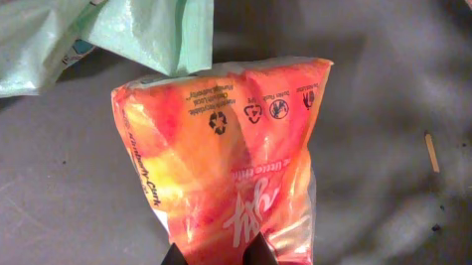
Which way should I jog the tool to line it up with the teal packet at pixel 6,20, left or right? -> That's left.
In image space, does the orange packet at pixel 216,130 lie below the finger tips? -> No.
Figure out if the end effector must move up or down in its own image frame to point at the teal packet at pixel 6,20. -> Up from the camera's view.
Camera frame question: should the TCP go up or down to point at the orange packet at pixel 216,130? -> Needs to go up.
